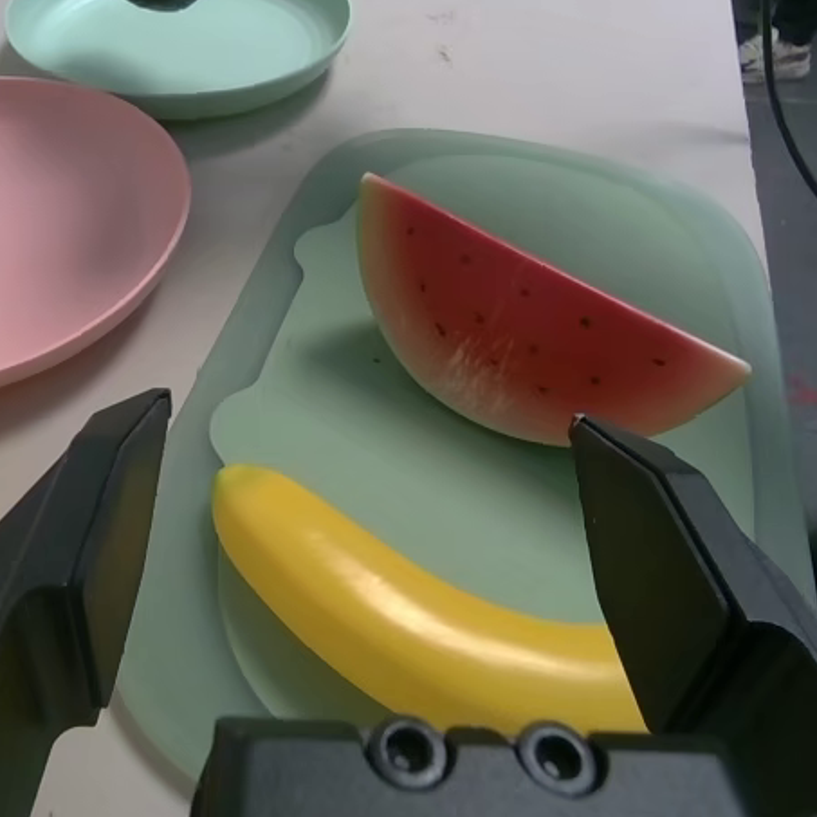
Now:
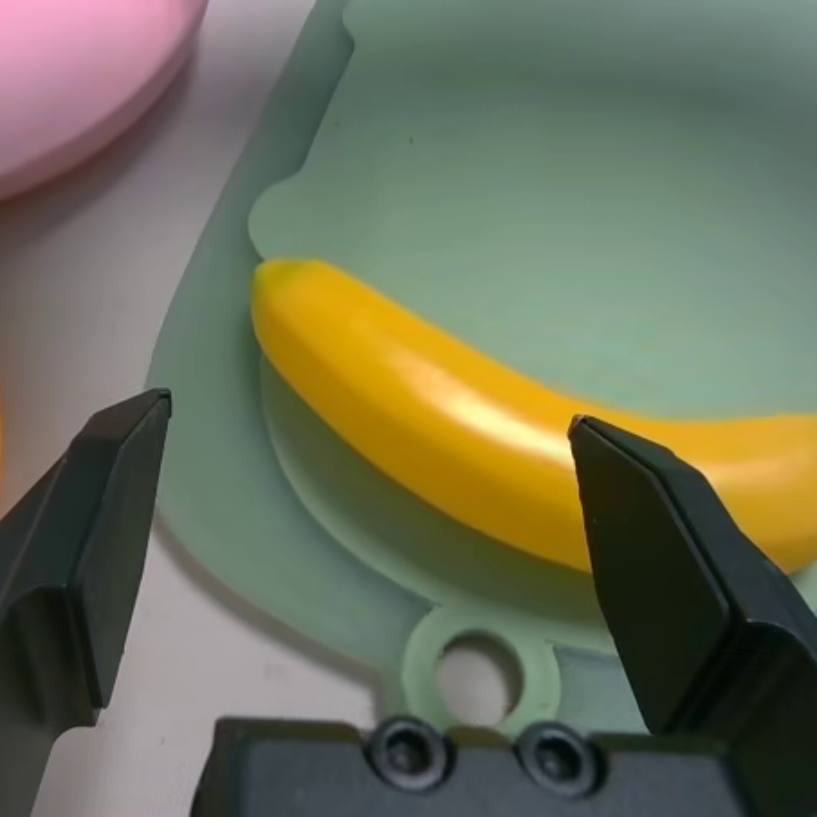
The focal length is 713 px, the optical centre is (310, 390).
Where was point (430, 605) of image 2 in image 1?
hidden
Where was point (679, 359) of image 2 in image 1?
[575, 563]
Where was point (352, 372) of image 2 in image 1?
[306, 576]
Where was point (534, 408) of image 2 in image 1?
[458, 614]
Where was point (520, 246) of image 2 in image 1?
[443, 457]
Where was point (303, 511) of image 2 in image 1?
[255, 699]
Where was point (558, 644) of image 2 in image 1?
out of view
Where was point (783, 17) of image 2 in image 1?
[642, 278]
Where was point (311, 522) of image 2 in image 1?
[261, 710]
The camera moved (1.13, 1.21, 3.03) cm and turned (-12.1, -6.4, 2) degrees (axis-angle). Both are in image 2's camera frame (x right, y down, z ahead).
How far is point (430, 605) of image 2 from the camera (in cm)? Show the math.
In image 1: hidden, so can't triangulate
Estimated depth ≈ 16.2 cm
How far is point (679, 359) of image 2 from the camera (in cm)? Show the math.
In image 1: (575, 563)
Lens distortion: small
Without the rotation = (575, 563) rotated by (12.1, 6.4, -2) degrees = (665, 403)
Parallax in y = 403 - 359 = 44 px
Pixels from centre = 403 - 390 = 13 px
Depth = (focal length · move down - pixels from centre · move ahead) / parallax = (713 · 1.21 - 13 · 3.03) / 44 = (862.73 - 39.39) / 44 = 823.34 / 44 = 18.7 cm
